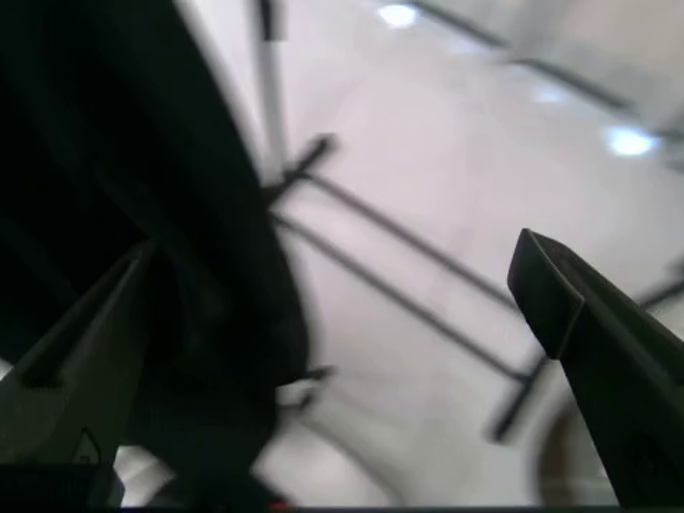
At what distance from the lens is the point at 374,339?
3.347 ft

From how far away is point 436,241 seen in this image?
1.13 meters

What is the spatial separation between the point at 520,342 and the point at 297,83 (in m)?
0.92

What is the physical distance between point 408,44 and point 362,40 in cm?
13.9

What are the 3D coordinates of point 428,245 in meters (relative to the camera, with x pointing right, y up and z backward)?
(0.203, 0.025, -1.126)

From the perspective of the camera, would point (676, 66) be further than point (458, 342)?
Yes

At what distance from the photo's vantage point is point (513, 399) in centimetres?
98.2

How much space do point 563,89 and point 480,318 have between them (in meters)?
0.76

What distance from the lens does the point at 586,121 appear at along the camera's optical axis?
52.19 inches

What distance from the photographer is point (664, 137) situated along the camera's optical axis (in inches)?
50.66

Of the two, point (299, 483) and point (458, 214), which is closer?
point (299, 483)

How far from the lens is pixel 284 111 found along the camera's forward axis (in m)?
1.29

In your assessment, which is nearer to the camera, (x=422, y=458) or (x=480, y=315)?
(x=422, y=458)

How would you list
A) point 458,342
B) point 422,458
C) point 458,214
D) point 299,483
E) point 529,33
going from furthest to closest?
point 529,33, point 458,214, point 458,342, point 422,458, point 299,483

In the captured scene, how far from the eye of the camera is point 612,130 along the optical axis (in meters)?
1.32

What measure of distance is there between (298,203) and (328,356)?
0.39 meters

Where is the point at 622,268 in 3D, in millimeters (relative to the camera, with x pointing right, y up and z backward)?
(659, -29, -1136)

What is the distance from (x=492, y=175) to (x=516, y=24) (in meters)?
0.44

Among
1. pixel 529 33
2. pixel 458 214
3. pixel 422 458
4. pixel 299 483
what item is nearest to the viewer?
pixel 299 483

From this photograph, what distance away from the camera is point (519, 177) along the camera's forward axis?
1233 millimetres

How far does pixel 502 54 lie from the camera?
1.39 m

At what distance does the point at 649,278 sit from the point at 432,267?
50.9 cm

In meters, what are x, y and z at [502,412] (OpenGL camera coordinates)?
(0.327, -0.321, -0.970)
